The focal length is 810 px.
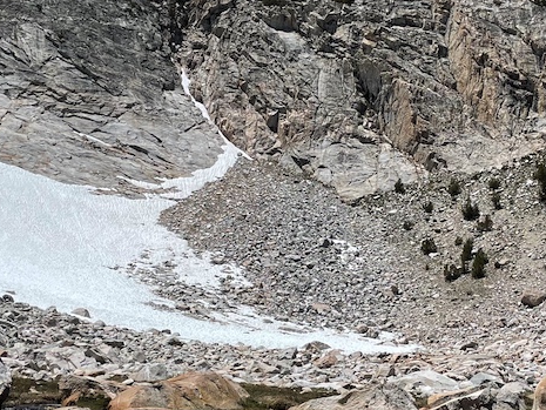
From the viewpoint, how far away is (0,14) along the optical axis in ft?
239

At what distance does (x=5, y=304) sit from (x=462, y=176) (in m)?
35.4

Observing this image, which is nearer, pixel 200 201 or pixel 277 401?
pixel 277 401

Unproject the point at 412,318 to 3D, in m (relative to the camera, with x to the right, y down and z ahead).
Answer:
(8.20, 6.66, 46.83)

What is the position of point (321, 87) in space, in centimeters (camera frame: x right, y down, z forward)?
(419, -993, 7016)

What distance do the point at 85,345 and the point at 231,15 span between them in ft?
159

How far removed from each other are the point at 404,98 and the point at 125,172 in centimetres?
2350

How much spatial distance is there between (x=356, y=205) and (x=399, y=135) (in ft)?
29.6

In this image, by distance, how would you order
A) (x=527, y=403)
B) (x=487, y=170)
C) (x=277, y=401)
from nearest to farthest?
1. (x=527, y=403)
2. (x=277, y=401)
3. (x=487, y=170)

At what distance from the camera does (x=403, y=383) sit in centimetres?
2647

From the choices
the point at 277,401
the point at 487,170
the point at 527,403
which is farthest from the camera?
the point at 487,170

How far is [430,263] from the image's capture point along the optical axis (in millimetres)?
52096

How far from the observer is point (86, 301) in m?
43.7

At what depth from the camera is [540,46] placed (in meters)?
66.5

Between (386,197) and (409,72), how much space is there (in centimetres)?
1358

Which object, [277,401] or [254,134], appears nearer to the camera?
[277,401]

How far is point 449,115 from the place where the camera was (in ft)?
219

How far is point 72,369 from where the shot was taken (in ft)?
111

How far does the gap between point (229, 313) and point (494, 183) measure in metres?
22.7

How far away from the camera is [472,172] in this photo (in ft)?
202

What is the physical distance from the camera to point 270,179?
64614 mm

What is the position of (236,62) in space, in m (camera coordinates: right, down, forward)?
(-3.14, -12.64, 74.63)

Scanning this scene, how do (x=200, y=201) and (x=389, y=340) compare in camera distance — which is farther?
(x=200, y=201)
